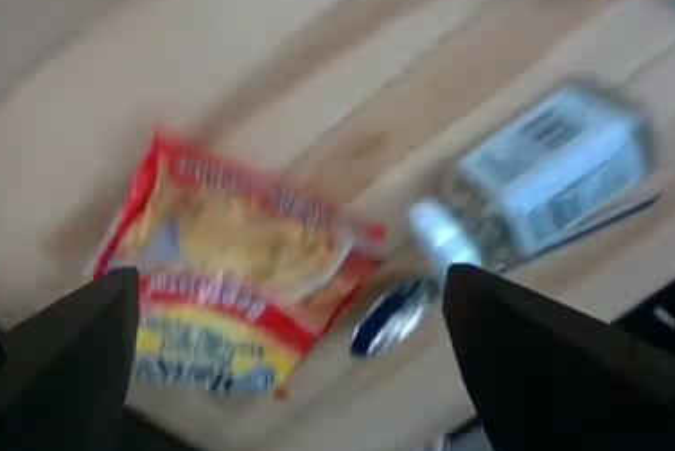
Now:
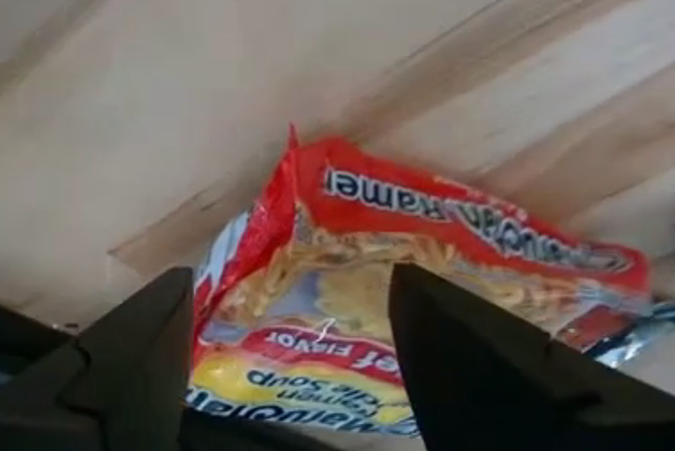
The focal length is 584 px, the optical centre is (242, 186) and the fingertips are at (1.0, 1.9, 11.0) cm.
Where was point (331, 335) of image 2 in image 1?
[190, 272]
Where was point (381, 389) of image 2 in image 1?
[230, 328]
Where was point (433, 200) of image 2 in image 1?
[249, 183]
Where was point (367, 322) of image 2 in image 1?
[211, 260]
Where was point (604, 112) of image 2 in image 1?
[340, 129]
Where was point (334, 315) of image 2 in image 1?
[191, 255]
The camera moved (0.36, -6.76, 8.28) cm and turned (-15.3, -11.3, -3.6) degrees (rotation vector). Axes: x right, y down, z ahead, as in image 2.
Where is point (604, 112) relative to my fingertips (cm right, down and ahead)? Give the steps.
Match in image 1: (340, 129)
Lens distortion: small
Without the rotation = (340, 129) rotated by (15.3, 11.3, 3.6) degrees = (485, -34)
Parallax in y = -34 − 112 = -146 px
Pixels from centre = -34 − 186 = -220 px
Depth = (focal length × move down − pixels from centre × move ahead) / parallax = (584 × (-6.76) − (-220) × 8.28) / (-146) = (-3947.84 − (-1821.6)) / (-146) = -2126.24 / (-146) = 14.6 cm
Right of the camera ≈ 9.2 cm
Down from the camera ≈ -1.9 cm
Offset = (right, down, depth) − fingertips = (9.2, -1.9, 14.6) − (1.0, 1.9, 11.0) = (8.2, -3.8, 3.6) cm
Would the fingertips close on that exact spot? no
